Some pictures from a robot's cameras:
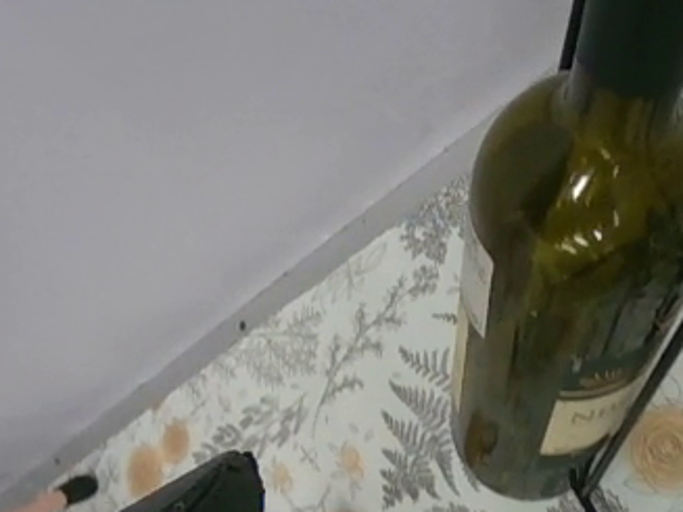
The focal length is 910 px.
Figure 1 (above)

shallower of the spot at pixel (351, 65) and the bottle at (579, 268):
bottle at (579, 268)
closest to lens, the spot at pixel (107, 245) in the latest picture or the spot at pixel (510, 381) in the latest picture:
spot at pixel (510, 381) in the latest picture
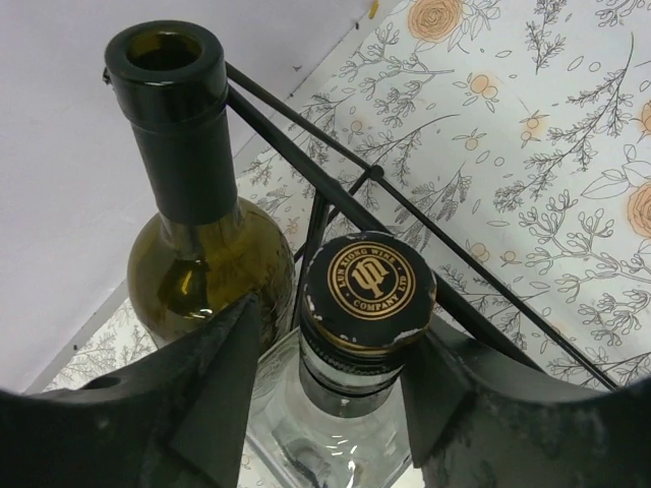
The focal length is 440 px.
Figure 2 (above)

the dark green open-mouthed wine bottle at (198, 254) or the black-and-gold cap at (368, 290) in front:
black-and-gold cap
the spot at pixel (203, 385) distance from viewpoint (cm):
8
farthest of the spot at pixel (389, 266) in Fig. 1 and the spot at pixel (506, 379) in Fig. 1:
spot at pixel (389, 266) in Fig. 1
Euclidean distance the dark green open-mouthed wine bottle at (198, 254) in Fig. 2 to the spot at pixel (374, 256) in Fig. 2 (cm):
9
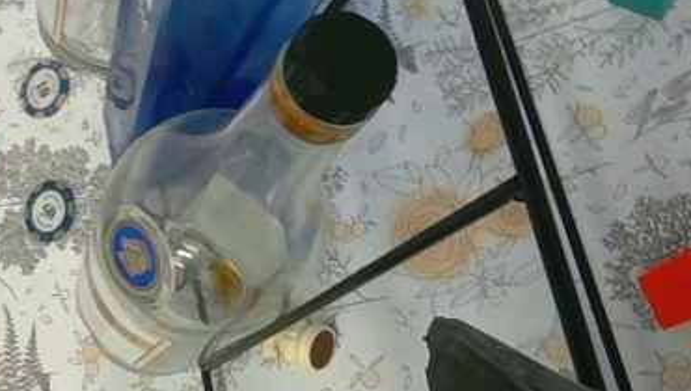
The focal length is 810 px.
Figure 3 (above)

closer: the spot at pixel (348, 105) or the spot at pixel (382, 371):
spot at pixel (348, 105)
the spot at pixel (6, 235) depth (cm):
50
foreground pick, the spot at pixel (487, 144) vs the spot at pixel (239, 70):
spot at pixel (239, 70)
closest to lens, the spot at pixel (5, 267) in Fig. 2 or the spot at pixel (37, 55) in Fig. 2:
spot at pixel (37, 55) in Fig. 2
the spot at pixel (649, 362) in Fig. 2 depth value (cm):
25
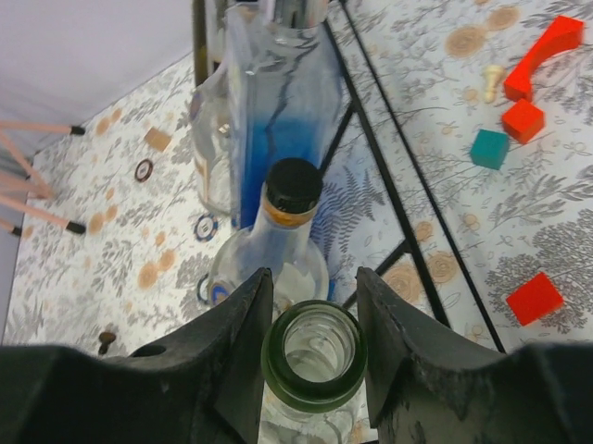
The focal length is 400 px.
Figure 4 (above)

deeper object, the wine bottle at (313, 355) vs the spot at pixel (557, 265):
spot at pixel (557, 265)
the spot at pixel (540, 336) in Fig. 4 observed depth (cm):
30
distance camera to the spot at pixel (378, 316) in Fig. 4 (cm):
10
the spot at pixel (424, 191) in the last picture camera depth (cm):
37
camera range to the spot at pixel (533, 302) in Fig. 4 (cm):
30
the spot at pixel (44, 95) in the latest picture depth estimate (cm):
77
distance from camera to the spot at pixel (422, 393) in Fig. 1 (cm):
49
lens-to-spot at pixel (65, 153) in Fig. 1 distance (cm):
43
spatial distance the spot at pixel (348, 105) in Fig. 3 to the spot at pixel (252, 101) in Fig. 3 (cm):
4
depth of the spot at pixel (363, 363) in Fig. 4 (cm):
11
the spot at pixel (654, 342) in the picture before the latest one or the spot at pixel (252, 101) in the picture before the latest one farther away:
spot at pixel (654, 342) in the picture before the latest one
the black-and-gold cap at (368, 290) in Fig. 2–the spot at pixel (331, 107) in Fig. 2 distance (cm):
29
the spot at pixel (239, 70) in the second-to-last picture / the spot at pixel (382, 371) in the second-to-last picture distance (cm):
17
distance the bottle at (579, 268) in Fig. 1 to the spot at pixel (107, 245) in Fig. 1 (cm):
32
